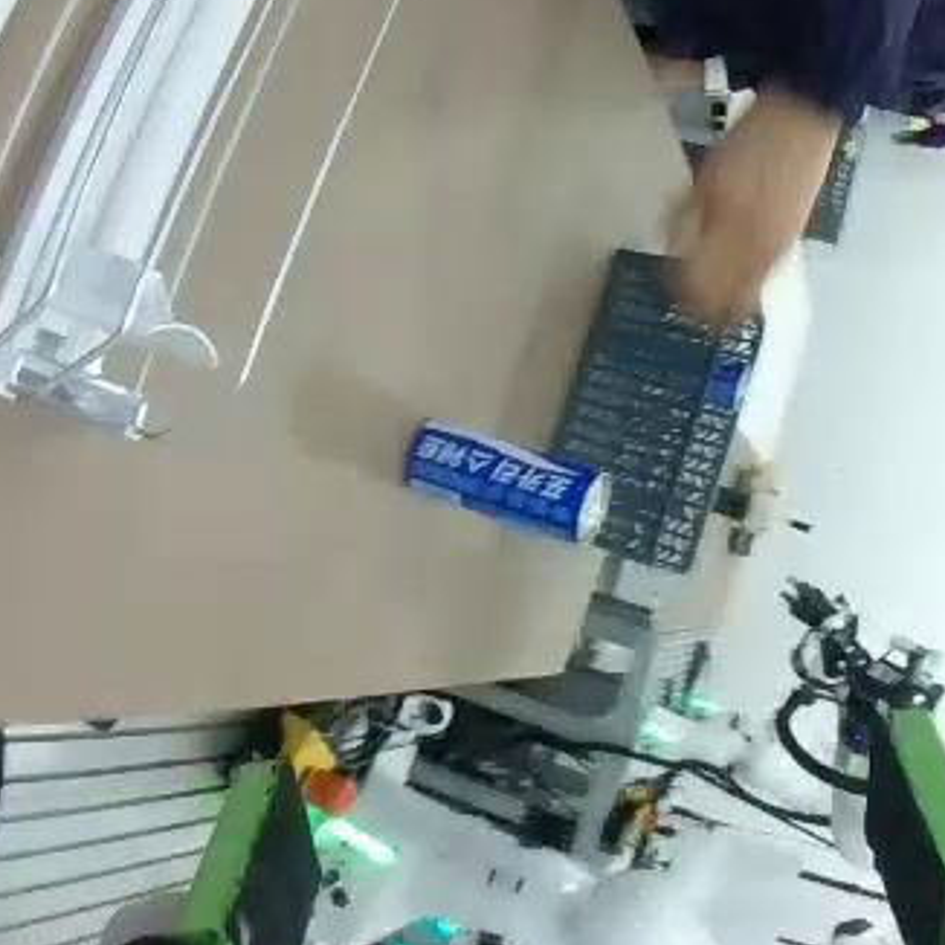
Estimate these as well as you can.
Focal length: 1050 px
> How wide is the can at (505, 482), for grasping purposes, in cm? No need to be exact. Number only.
5
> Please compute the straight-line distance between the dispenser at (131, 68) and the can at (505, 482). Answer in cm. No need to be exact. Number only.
40
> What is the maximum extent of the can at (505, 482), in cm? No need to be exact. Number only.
14
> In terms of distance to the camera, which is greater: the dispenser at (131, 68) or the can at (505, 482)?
can
